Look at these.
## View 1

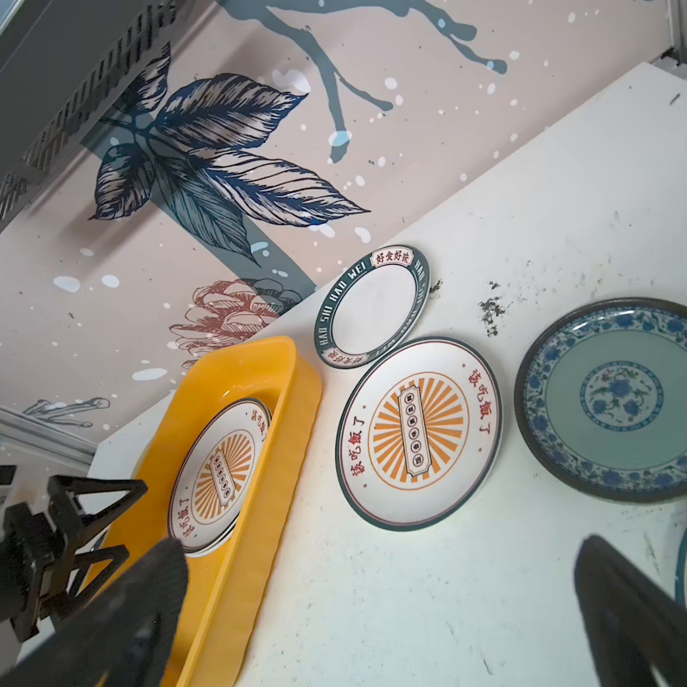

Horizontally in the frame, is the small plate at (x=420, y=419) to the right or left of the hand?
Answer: Right
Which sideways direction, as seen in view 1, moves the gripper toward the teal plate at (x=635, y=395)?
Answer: Right
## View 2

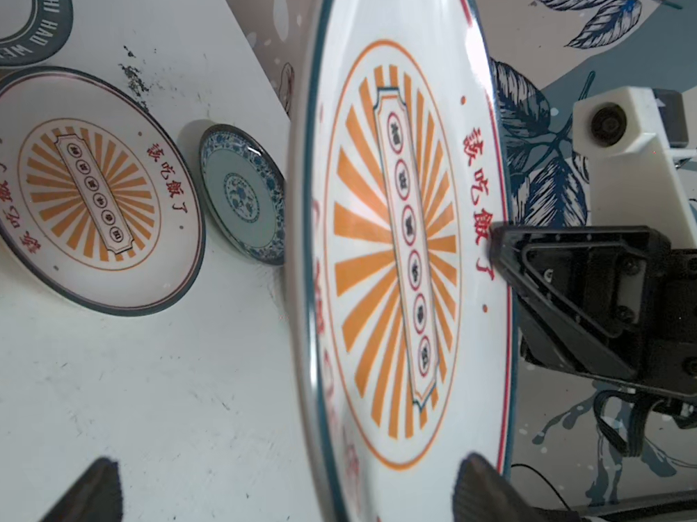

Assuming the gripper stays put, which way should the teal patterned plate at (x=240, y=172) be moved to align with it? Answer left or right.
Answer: Right
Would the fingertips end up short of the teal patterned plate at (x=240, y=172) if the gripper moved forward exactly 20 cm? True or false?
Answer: True
